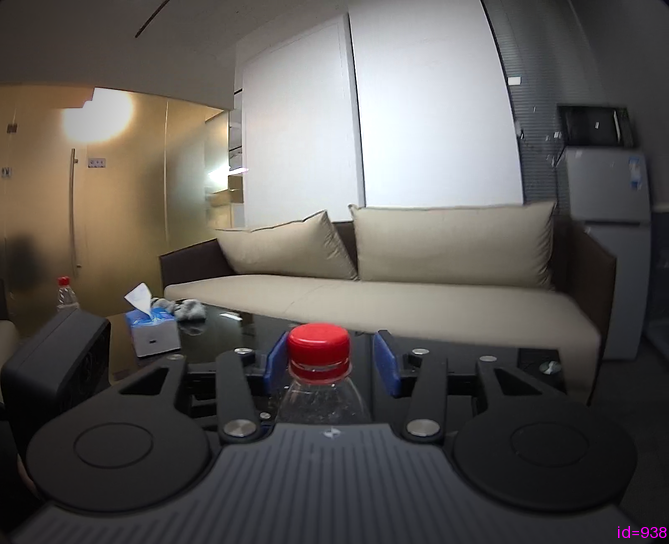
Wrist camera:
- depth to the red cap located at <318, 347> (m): 0.12
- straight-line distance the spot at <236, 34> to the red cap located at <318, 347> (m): 3.68
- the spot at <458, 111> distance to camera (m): 1.51
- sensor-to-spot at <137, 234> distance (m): 2.70
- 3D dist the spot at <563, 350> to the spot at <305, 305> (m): 0.90
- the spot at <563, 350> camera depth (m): 0.64
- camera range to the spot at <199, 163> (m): 3.28
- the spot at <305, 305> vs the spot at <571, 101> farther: spot at <571, 101>
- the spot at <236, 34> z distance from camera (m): 2.59
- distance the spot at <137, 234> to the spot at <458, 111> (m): 3.00
